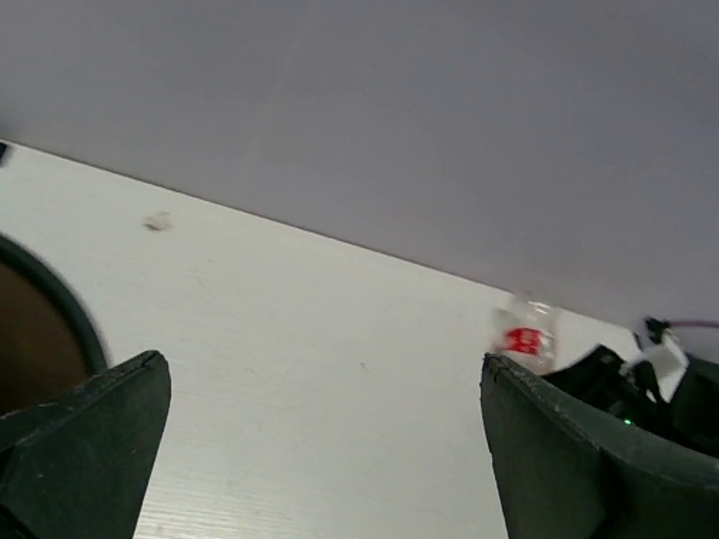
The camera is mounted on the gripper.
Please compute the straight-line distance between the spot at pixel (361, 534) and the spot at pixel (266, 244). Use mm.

approx. 322 millimeters

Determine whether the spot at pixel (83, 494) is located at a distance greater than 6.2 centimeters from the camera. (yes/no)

yes

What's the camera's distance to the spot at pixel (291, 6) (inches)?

approx. 18.4 inches

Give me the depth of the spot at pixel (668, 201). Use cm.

approx. 66.0 centimeters

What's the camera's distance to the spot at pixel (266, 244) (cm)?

approx. 63.6 centimeters

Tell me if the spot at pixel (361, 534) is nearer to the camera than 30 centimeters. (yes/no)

no

